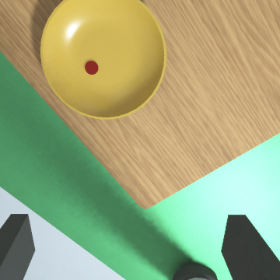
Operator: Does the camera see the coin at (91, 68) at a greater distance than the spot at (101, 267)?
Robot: no
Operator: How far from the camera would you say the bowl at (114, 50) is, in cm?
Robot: 34.6 centimeters
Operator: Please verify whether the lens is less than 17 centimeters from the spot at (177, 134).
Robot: no
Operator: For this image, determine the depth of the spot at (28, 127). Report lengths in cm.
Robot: 39.6 centimeters
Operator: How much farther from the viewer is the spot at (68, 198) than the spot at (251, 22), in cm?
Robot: 11.2 centimeters
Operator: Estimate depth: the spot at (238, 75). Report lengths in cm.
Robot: 36.5 centimeters
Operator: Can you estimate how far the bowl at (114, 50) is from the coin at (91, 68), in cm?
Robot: 4.0 centimeters
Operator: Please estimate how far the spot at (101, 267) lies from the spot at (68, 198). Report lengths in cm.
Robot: 128.0 centimeters
